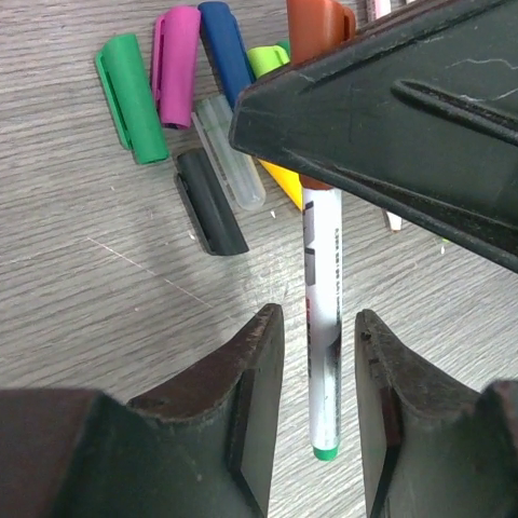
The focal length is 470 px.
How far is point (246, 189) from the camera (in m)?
0.18
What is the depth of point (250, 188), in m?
0.18
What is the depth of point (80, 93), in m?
0.16
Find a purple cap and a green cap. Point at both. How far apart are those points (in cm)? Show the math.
Purple cap: at (177, 31), depth ≈ 16.1 cm
Green cap: at (120, 64), depth ≈ 15.2 cm
Gap across the image ≈ 2.2 cm
Depth gap = 16.1 − 15.2 = 0.9 cm
Straight-line distance = √(gap across the image² + depth gap²) = √(2.2² + 0.9²) = 2.4 cm
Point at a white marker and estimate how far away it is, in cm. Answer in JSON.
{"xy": [319, 200], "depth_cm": 11.5}
